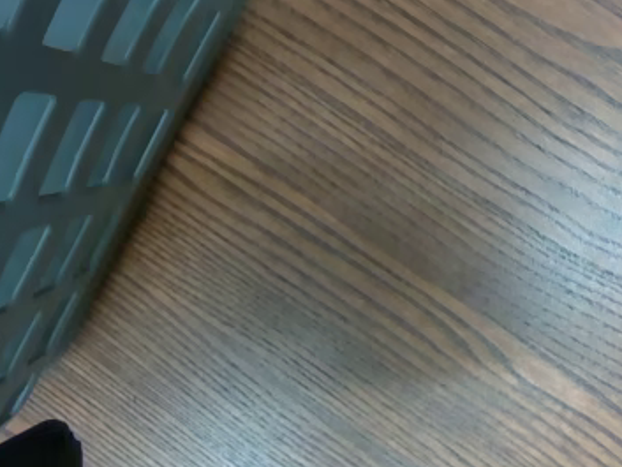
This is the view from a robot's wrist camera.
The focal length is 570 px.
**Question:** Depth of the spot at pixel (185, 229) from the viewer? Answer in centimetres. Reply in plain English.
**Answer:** The depth is 25.0 centimetres.

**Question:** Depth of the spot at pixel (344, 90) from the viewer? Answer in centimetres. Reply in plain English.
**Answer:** The depth is 23.0 centimetres.

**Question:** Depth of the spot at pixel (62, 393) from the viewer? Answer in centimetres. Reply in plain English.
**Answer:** The depth is 27.0 centimetres.

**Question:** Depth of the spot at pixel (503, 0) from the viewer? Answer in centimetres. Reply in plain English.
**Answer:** The depth is 21.4 centimetres.

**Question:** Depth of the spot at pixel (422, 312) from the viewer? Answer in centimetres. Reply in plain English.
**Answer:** The depth is 23.1 centimetres.

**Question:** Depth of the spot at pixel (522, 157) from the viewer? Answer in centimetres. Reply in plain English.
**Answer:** The depth is 21.7 centimetres.

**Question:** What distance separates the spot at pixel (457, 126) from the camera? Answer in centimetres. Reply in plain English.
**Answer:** The spot at pixel (457, 126) sits about 22.2 centimetres away.

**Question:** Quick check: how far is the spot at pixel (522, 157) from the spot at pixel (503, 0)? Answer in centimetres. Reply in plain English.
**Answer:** Close to 6.0 centimetres.

